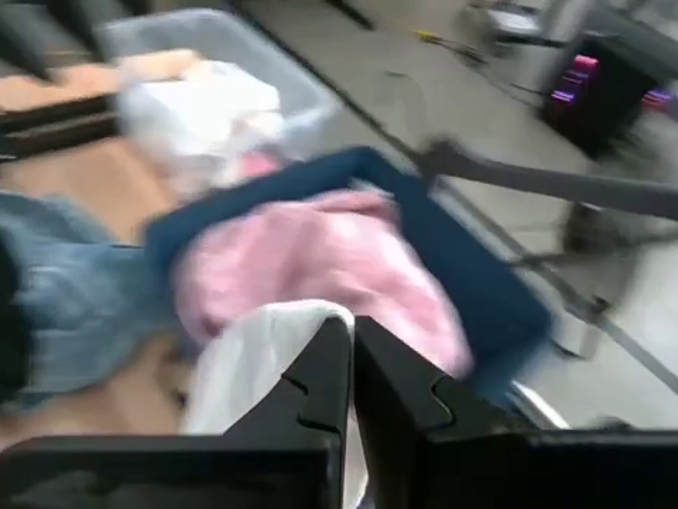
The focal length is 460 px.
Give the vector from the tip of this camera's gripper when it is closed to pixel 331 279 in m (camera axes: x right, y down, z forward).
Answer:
(-0.011, 0.003, 0.289)

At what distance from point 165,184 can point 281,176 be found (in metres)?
0.194

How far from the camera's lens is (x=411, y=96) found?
2600 millimetres

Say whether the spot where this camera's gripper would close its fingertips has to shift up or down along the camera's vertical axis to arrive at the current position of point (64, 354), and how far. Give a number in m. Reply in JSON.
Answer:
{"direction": "down", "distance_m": 0.065}

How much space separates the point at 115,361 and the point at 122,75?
30.4 cm

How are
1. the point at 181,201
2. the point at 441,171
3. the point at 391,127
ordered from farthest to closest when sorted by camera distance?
the point at 391,127, the point at 181,201, the point at 441,171

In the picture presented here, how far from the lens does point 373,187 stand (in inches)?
20.64

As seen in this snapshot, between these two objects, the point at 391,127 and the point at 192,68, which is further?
the point at 391,127

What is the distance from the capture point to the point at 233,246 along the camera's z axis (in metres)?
0.399

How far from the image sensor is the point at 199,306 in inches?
15.04

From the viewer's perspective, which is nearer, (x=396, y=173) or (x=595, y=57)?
(x=396, y=173)

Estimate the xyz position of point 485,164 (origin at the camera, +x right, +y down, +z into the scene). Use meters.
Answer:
(0.127, -0.079, 0.410)

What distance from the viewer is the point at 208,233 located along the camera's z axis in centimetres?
42.3

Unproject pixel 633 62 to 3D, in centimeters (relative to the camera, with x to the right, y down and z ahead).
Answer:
(150.6, -98.3, 242.8)

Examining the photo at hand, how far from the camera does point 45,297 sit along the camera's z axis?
1.222 feet

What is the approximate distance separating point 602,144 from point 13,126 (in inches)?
112.49

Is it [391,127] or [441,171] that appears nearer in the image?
[441,171]

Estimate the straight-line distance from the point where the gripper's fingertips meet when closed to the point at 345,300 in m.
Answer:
0.263

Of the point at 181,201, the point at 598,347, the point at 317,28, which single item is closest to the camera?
the point at 181,201

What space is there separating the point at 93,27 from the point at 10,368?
0.893 ft

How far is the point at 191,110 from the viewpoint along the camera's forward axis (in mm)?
508

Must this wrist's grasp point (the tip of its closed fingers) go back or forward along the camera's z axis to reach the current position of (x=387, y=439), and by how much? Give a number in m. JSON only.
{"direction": "back", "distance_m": 0.036}

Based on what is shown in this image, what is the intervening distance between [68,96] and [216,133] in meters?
0.274

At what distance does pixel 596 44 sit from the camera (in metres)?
2.514

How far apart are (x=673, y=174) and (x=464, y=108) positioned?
1151mm

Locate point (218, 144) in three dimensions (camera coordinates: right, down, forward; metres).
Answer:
(-0.144, -0.130, 0.534)

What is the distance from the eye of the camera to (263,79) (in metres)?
0.578
